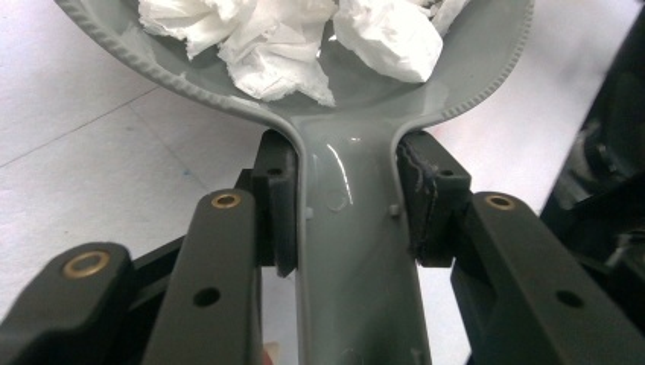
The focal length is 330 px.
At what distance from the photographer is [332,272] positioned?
0.269 feet

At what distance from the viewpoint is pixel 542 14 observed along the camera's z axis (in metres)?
0.325

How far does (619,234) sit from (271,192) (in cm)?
40.3

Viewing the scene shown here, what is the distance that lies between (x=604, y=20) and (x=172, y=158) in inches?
19.23

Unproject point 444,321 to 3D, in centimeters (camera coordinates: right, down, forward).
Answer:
(6.1, 6.9, 16.4)

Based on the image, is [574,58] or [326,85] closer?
[326,85]

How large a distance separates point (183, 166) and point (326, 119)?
0.079 m

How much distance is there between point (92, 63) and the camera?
0.152m

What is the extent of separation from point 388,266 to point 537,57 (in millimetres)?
300

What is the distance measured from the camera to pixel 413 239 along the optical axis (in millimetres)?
85

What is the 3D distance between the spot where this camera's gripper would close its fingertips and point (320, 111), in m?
0.021

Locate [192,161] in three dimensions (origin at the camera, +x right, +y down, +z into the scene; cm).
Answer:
(-6.0, -1.0, 15.2)

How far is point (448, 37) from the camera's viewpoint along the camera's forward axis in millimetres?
130

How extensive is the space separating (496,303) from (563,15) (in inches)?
16.09

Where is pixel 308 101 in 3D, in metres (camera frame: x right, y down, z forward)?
(-0.005, -0.028, 0.115)

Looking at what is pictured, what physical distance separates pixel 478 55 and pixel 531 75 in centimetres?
20.1

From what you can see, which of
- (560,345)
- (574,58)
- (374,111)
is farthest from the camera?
(574,58)

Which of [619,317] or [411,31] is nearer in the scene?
[619,317]

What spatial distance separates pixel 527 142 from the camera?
238 millimetres

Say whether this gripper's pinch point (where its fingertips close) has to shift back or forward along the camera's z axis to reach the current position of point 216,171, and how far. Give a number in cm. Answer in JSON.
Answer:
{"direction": "forward", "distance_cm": 4.6}

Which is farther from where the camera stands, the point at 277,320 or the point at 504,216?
the point at 277,320

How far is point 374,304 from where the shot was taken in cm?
7.8

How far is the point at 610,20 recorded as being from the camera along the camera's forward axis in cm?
38.4

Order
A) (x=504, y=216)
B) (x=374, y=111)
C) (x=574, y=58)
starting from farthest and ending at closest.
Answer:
(x=574, y=58)
(x=374, y=111)
(x=504, y=216)

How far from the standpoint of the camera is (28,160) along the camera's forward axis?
12.9cm

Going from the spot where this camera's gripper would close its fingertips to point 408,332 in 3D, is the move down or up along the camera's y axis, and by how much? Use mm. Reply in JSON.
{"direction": "down", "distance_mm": 39}

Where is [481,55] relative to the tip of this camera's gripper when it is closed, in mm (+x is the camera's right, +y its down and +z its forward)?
(52, -40, 9)
